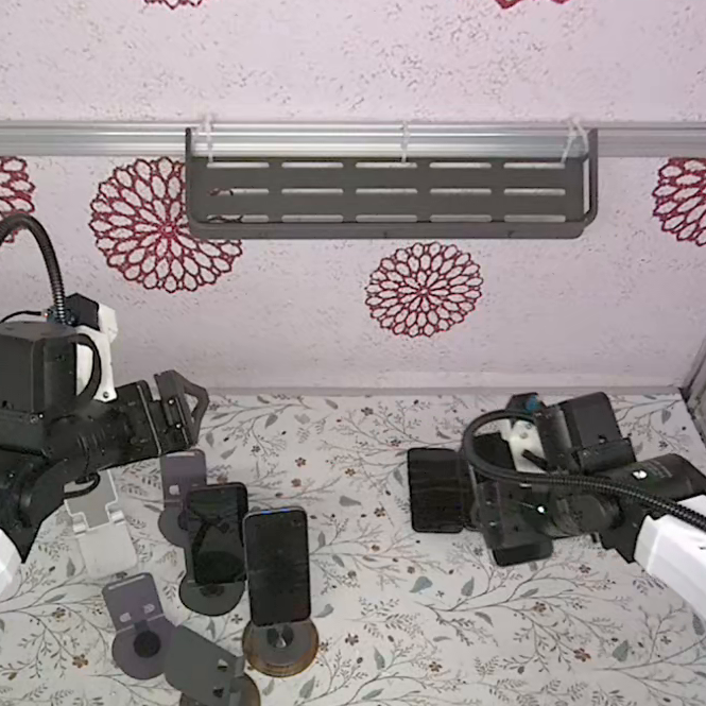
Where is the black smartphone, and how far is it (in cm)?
(435, 501), 110.2 cm
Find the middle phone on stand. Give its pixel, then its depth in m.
(280, 539), 0.868 m
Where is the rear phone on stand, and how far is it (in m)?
(217, 516), 1.069 m
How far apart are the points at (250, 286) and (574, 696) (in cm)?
69.3
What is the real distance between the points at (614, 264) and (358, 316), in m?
0.37
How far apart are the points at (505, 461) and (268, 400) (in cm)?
51.8
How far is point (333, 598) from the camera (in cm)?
101.4
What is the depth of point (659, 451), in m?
1.17
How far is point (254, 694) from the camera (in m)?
0.93
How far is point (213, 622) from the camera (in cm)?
99.0
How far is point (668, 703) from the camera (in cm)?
92.2
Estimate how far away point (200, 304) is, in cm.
116.3
